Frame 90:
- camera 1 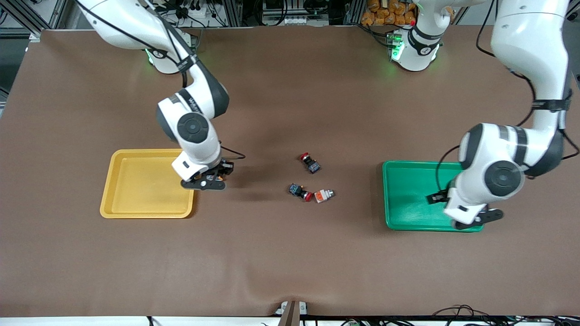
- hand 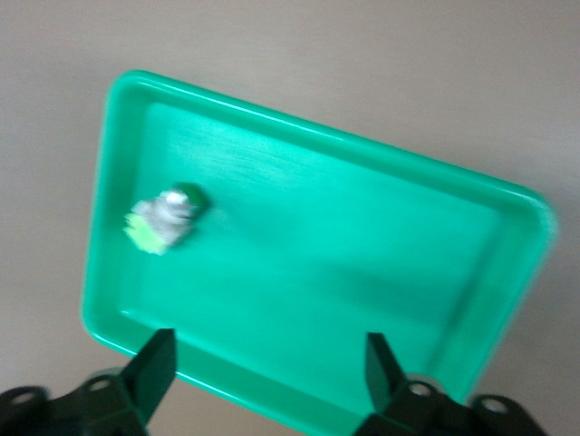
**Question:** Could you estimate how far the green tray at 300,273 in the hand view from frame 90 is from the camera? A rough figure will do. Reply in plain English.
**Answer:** The camera is separated from the green tray at 300,273 in the hand view from frame 90 by 30 cm.

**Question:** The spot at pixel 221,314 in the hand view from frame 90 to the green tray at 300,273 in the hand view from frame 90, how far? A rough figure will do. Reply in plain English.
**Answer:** The distance of the spot at pixel 221,314 in the hand view from frame 90 from the green tray at 300,273 in the hand view from frame 90 is about 9 cm.

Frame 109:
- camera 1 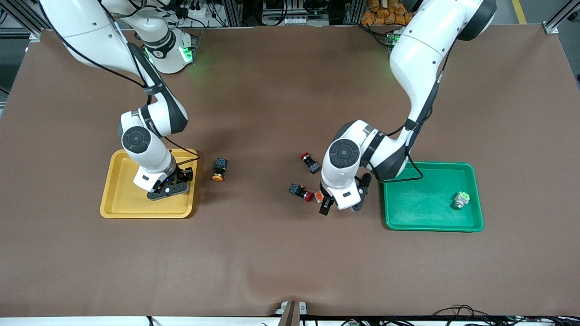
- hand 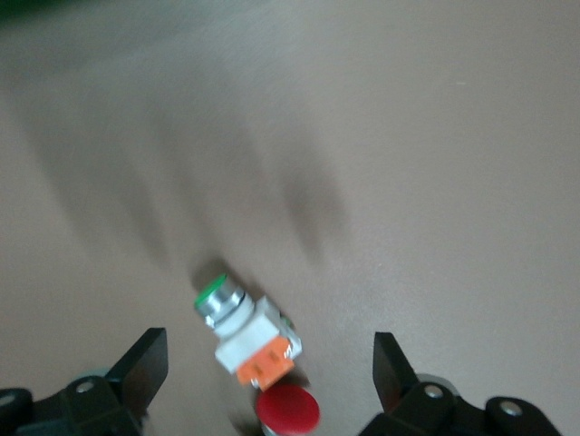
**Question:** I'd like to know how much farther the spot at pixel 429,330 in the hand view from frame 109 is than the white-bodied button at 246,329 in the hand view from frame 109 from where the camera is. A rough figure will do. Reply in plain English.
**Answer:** Relative to the white-bodied button at 246,329 in the hand view from frame 109, the spot at pixel 429,330 in the hand view from frame 109 is further back by 3 cm.

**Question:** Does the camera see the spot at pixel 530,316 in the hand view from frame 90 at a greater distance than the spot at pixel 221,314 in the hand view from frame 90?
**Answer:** no

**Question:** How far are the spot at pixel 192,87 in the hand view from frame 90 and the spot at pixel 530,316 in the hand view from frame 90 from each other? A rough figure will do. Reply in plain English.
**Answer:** The straight-line distance between the spot at pixel 192,87 in the hand view from frame 90 and the spot at pixel 530,316 in the hand view from frame 90 is 31 cm.

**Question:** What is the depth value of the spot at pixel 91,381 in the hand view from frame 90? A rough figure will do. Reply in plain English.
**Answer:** Along the camera's viewing axis, the spot at pixel 91,381 in the hand view from frame 90 is 11 cm out.

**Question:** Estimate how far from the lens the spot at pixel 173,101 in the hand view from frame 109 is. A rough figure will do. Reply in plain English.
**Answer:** The depth at the spot at pixel 173,101 in the hand view from frame 109 is 20 cm.

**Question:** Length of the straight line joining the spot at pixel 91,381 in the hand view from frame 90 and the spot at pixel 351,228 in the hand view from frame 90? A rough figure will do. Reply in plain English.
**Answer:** The direct distance between the spot at pixel 91,381 in the hand view from frame 90 and the spot at pixel 351,228 in the hand view from frame 90 works out to 21 cm.

